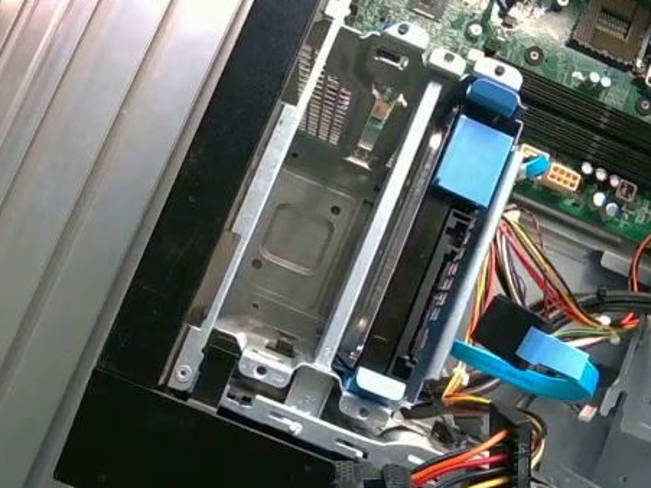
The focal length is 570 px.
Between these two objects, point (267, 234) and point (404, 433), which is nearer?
point (404, 433)

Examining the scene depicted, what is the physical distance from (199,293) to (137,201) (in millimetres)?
197

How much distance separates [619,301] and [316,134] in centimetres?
18.6

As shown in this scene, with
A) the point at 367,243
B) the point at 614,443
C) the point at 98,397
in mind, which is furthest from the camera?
the point at 614,443

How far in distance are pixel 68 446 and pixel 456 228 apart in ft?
0.464

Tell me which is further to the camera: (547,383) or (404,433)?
(547,383)

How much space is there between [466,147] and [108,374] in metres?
0.137

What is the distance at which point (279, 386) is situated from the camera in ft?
0.605

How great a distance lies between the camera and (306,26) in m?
0.181

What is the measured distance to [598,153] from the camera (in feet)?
1.124

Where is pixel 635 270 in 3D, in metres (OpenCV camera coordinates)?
(0.183, 0.016, 0.334)

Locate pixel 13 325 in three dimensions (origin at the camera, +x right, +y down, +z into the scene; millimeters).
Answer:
(-186, 49, 337)

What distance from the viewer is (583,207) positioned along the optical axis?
345mm

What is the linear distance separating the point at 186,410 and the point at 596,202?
274 mm

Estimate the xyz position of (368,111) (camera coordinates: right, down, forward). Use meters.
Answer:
(0.020, -0.060, 0.264)

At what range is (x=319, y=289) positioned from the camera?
346 millimetres

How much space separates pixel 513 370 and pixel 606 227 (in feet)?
0.534

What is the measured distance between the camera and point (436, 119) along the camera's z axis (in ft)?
0.692

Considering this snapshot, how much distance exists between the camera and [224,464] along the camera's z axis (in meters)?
0.166

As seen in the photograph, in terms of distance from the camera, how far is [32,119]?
1.148 ft

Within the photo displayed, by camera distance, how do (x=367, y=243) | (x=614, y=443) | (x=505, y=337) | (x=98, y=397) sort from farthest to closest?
(x=614, y=443), (x=367, y=243), (x=98, y=397), (x=505, y=337)

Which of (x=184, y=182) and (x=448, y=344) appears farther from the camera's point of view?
(x=448, y=344)

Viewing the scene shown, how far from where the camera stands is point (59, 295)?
0.340 metres
